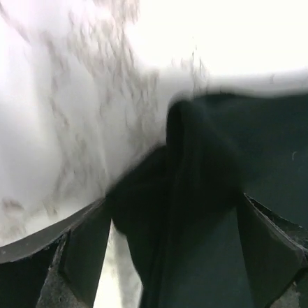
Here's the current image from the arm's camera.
* **the black t-shirt @ (193, 174) left/right from fingers:** Right 12 millimetres
* **the black t-shirt @ (193, 174) along-axis distance ahead of gripper:** 17 millimetres
